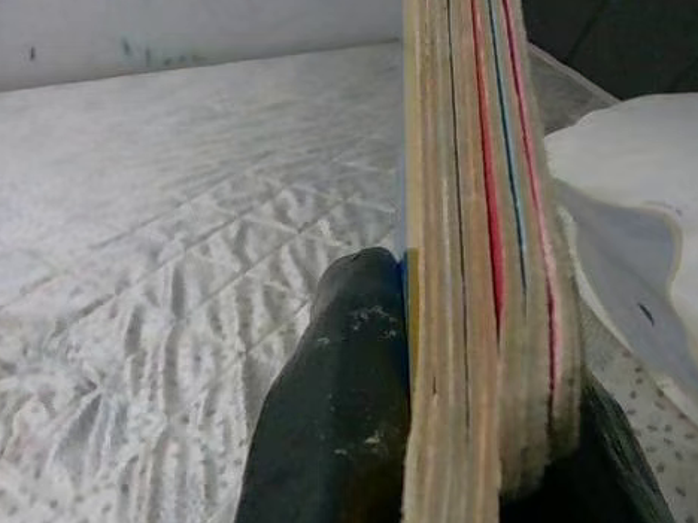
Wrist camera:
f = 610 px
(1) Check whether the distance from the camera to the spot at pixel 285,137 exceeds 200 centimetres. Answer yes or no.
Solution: No.
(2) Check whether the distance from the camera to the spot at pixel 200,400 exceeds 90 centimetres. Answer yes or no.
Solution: No.
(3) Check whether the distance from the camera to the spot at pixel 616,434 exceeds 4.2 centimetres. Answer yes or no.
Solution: Yes.
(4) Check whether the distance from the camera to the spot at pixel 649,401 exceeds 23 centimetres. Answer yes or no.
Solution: Yes.
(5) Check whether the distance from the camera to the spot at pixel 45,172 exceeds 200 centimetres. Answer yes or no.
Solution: No.
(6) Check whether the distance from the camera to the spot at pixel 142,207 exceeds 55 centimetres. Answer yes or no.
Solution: Yes.
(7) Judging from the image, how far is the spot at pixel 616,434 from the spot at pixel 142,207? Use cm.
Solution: 81.1 centimetres.
